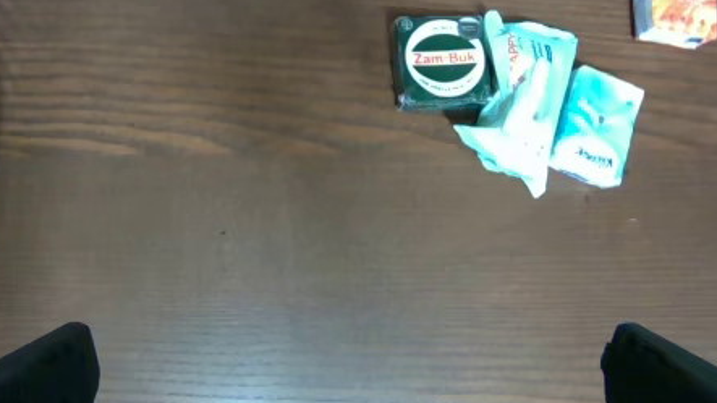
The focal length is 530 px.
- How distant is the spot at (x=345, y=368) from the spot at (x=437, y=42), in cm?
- It's about 22.9 cm.
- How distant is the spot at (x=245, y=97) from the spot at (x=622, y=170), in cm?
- It's about 26.6 cm.
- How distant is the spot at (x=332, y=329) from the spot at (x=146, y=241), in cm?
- It's about 13.7 cm.
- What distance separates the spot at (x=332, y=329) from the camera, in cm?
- About 35.7 cm.
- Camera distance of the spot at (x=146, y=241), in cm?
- Close to 34.7 cm.
